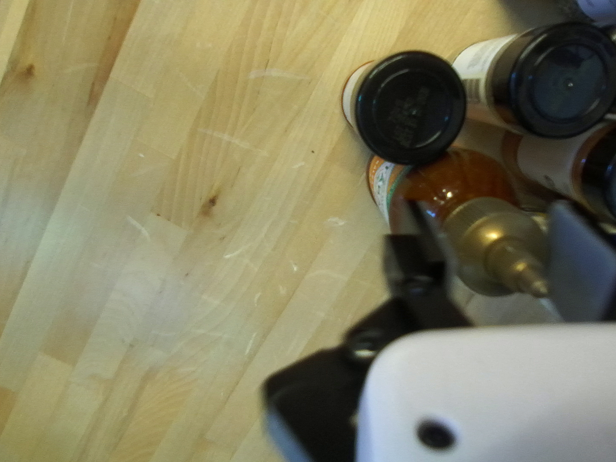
**Question:** whether point <371, 214> is farther from the viewer than the orange sauce bottle at pixel <457, 182>
Reply YES or NO.
**Answer:** YES

**Question:** How far is it from point <371, 214> over to the orange sauce bottle at pixel <457, 182>? (Unit: mm) Reply in plain English.
**Answer:** The orange sauce bottle at pixel <457, 182> lies at a distance from point <371, 214> of about 127 mm.

**Question:** farther from camera: point <94, 173> or point <51, 423>? Reply in plain English.
**Answer:** Between point <94, 173> and point <51, 423>, the more distant from the lens is point <51, 423>.

**Question:** quick q: point <376, 221> under 240 mm from the cam? Reply YES or NO.
**Answer:** NO

**Question:** Measure the straight-line distance from point <35, 314> to point <51, 423>. (Unit: mm) Reply in plain English.
**Answer:** The distance separating point <35, 314> and point <51, 423> is roughly 96 mm.

**Question:** Point <401, 246> — depth? (Unit: mm) Reply in plain English.
**Answer:** Point <401, 246> sits 157 mm from the camera.

